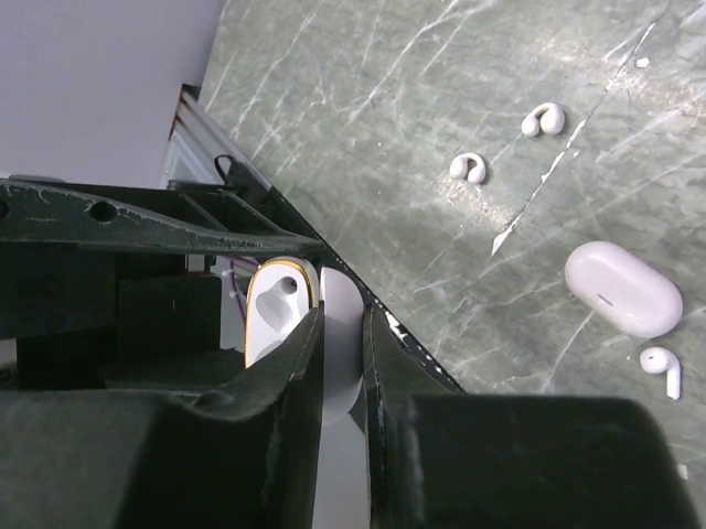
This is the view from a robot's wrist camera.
Prompt: Estimate the camera's range to point x=302, y=96.
Response: About 18.6 in.

Prompt: Looking at this photo, what's the depth of point x=236, y=384?
Response: About 3.2 in.

Prompt: Point x=236, y=384 and point x=284, y=31: distance?
Response: About 19.8 in.

Prompt: Depth to point x=65, y=24, please.
Response: About 20.3 in.

Prompt: Looking at this photo, what's the depth of point x=96, y=258?
Response: About 7.1 in.

Prompt: In terms of depth, which comes first from the camera: point x=284, y=31 or point x=353, y=152?
Response: Point x=353, y=152.

Prompt: What's the distance between point x=65, y=24 and point x=353, y=152?
Response: About 15.8 in.

Prompt: Could you estimate how far point x=367, y=244 is from the camera?
Response: About 16.4 in.

